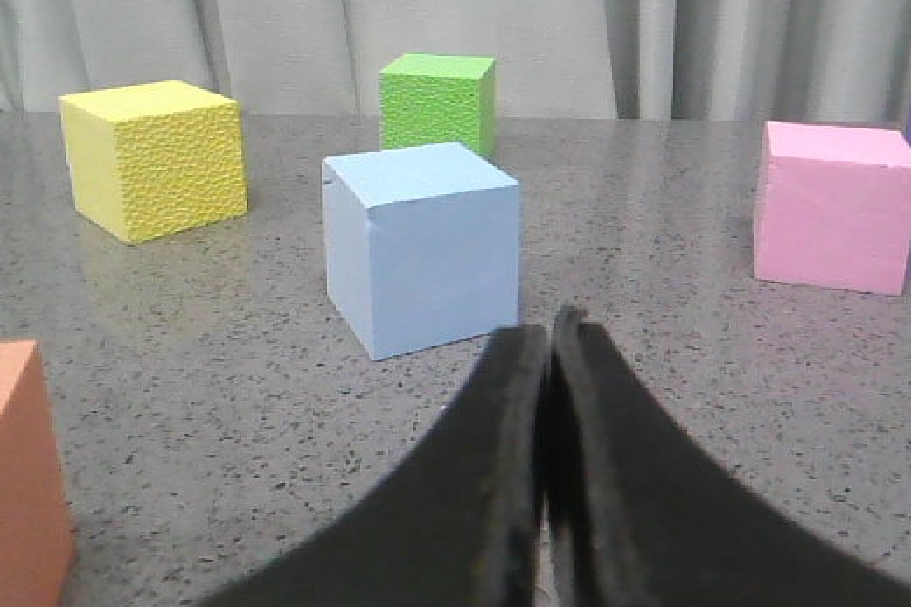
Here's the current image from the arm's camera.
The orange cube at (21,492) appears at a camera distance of 7.2 inches.
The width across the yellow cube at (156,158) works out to 3.3 inches.
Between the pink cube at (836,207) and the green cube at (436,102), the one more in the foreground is the pink cube.
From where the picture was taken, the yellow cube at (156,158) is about 15.8 inches away.
